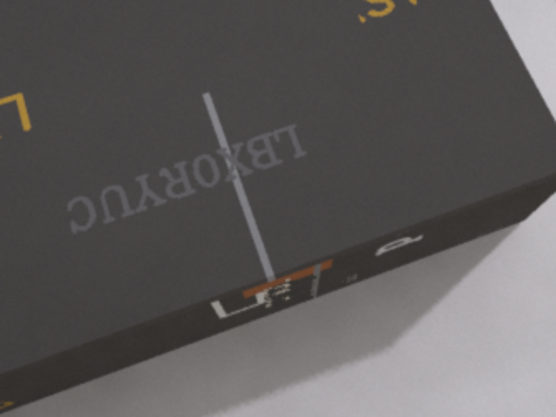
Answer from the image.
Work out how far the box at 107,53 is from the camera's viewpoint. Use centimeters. Approx. 15.1 centimetres.
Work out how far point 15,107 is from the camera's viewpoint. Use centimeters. Approx. 14.8 centimetres.
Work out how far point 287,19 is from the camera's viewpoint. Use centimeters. Approx. 15.2 centimetres.
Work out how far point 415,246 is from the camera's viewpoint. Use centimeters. Approx. 15.8 centimetres.
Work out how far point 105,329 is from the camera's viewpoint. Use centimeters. Approx. 13.5 centimetres.
